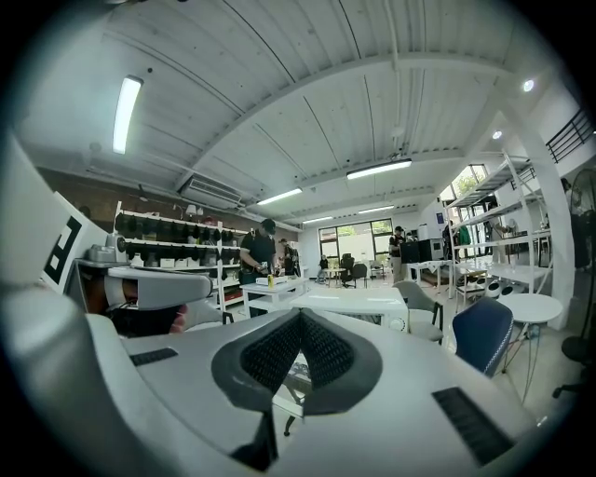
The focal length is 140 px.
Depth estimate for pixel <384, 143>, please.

1.968 metres.

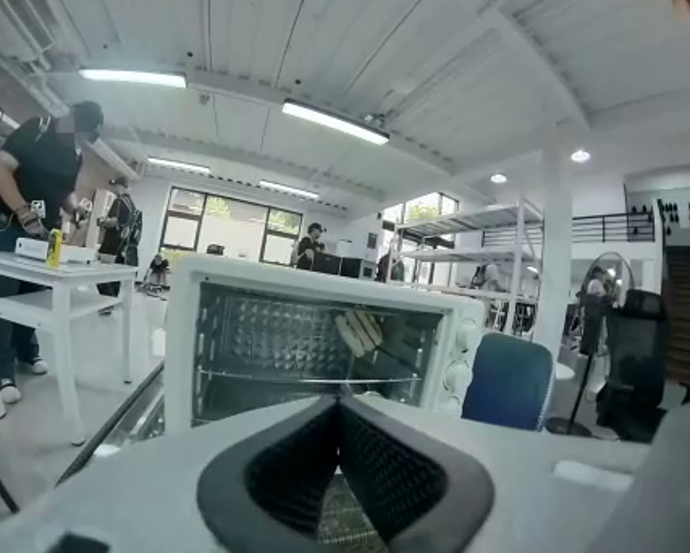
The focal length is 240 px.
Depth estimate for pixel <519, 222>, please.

1.949 metres.

